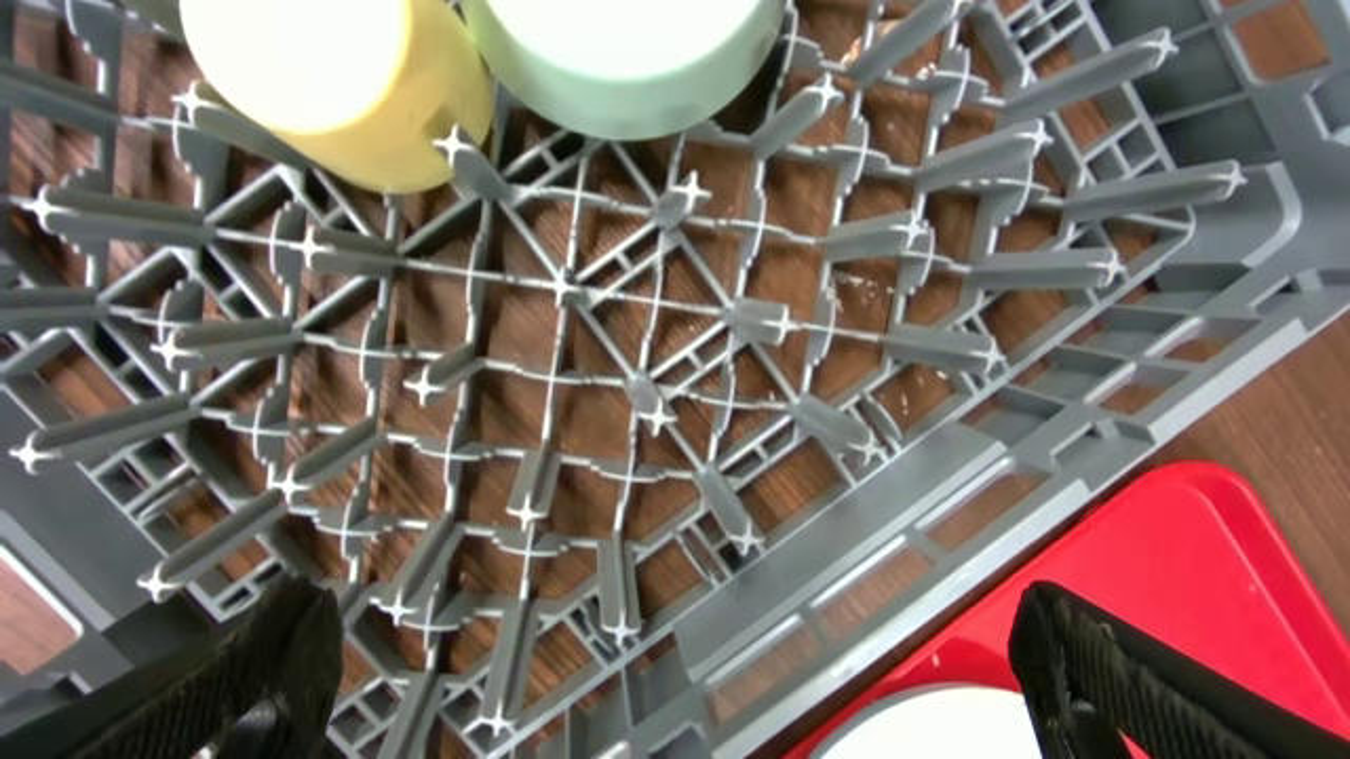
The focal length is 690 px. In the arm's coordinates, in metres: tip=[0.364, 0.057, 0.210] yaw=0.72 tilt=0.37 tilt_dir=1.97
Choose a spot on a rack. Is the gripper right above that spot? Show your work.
Rack: pixel (631, 401)
Where the gripper would land: (616, 405)
Gap right in the image ≈ 0.005 m
Gap up in the image ≈ 0.006 m
Image right, in the arm's axes = (cos(yaw), sin(yaw)) = (cos(0.72), sin(0.72)) = (0.752, 0.659)
Image up, in the arm's axes = (-sin(yaw), cos(yaw)) = (-0.659, 0.752)
Move = gap right * image right + gap up * image up = 0.005 * (0.752, 0.659) + 0.006 * (-0.659, 0.752) = (0.000, 0.008) m
Target = tip + move = (0.364, 0.057) + (0.000, 0.008) = (0.364, 0.065) m
Length of the move = sqrt(0.000^2 + 0.008^2) = 0.008 m
Lined up (within 0.02 m)? 0.008 < 0.02, so yes
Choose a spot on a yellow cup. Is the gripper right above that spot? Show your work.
Yellow cup: pixel (317, 76)
Where the gripper would land: (616, 405)
Gap right in the image ≈ -0.082 m
Gap up in the image ≈ 0.104 m
Image right, in the arm's axes = (cos(yaw), sin(yaw)) = (cos(0.72), sin(0.72)) = (0.752, 0.659)
Image up, in the arm's axes = (-sin(yaw), cos(yaw)) = (-0.659, 0.752)
Move = gap right * image right + gap up * image up = -0.082 * (0.752, 0.659) + 0.104 * (-0.659, 0.752) = (-0.130, 0.024) m
Target = tip + move = (0.364, 0.057) + (-0.130, 0.024) = (0.234, 0.081) m
Length of the move = sqrt((-0.130)^2 + 0.024^2) = 0.132 m
Lined up (within 0.02 m)? 0.132 >= 0.02, so no
